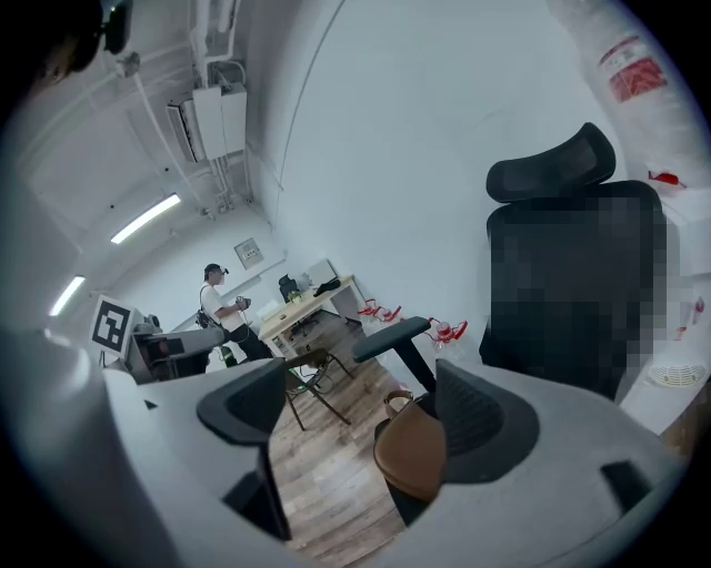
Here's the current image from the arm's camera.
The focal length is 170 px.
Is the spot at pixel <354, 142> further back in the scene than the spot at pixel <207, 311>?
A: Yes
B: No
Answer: B: No
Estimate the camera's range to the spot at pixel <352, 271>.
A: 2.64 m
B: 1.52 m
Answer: B: 1.52 m
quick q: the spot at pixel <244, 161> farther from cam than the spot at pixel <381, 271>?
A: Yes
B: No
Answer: A: Yes
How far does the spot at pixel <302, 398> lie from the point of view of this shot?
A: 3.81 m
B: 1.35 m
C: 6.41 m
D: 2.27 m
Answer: B: 1.35 m
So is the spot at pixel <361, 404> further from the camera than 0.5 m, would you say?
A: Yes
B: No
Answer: A: Yes
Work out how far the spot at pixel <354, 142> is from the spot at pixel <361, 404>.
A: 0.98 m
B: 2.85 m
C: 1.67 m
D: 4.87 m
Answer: C: 1.67 m
